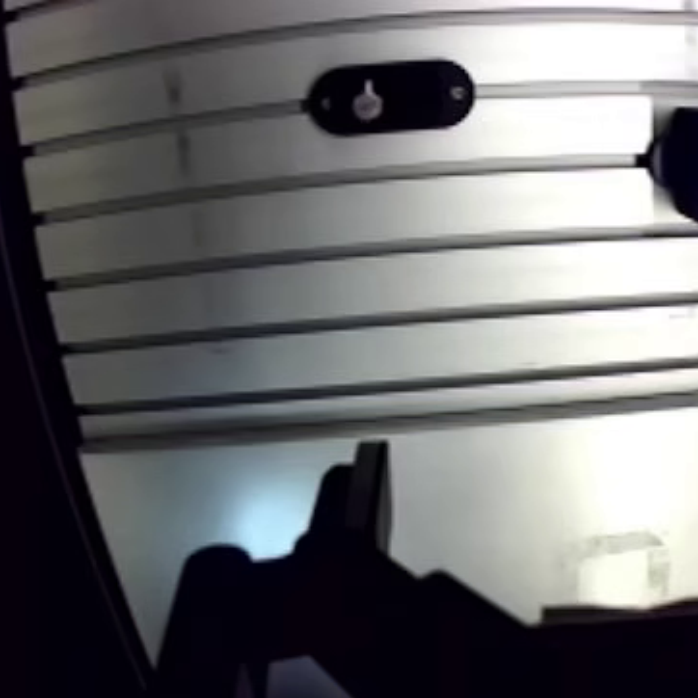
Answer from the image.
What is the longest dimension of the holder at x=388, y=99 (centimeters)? Approx. 10.9 cm
